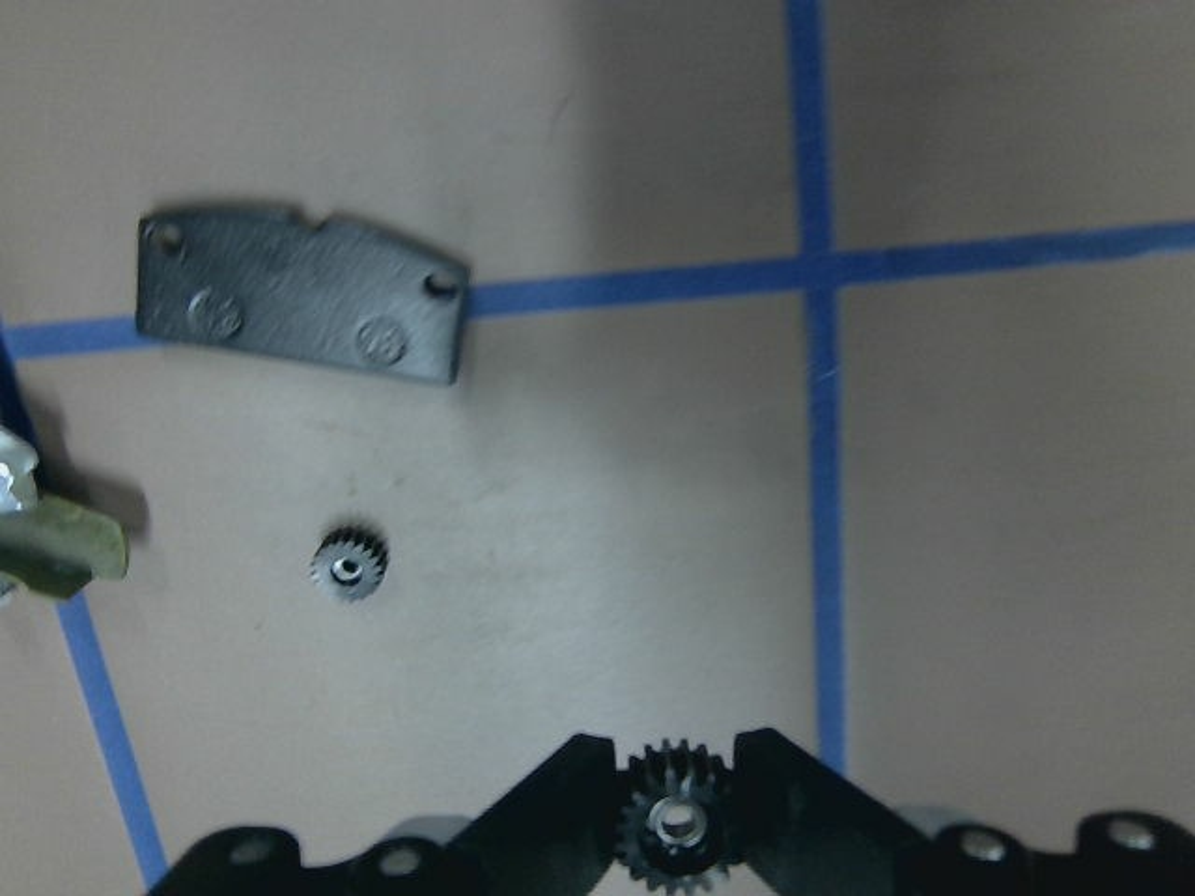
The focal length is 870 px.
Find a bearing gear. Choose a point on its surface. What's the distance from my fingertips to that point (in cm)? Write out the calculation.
Where the fingertips would meet: at (669, 761), depth ≈ 16.0 cm
Bearing gear: at (350, 560), depth ≈ 27.0 cm
Forward = object depth - fingertip depth = 27.0 - 16.0 = 11.0 cm
Right of the fingertips ≈ -9.1 cm
Down from the fingertips ≈ -2.3 cm
Total distance = √(forward² + right² + down²) = √(11.0² + (-9.1)² + (-2.3)²) = 14.5 cm
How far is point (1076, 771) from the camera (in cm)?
31.3
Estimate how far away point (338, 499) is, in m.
0.268
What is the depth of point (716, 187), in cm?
24.6
